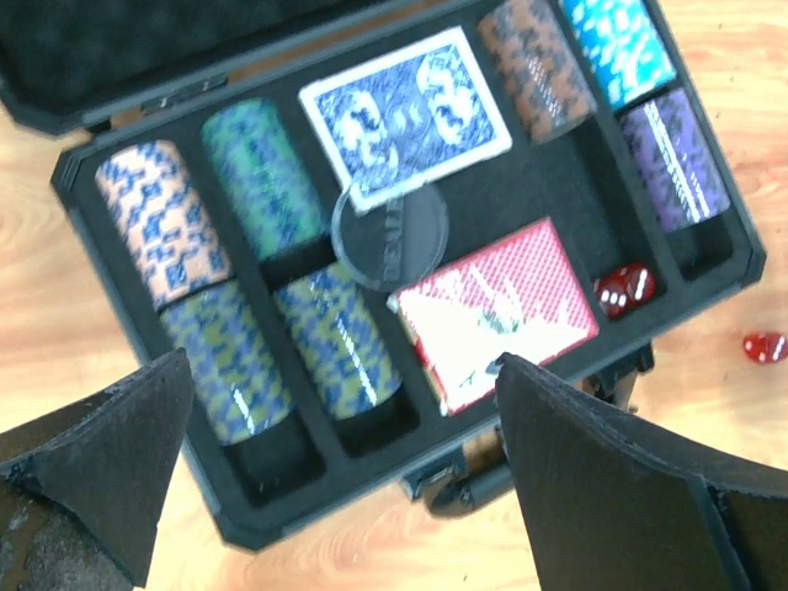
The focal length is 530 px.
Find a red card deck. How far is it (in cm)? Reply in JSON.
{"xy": [501, 304], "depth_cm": 26.4}
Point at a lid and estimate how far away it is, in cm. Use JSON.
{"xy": [80, 60], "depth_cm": 24.0}
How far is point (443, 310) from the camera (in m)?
0.259
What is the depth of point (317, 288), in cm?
24.1
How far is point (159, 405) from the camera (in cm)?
12.1
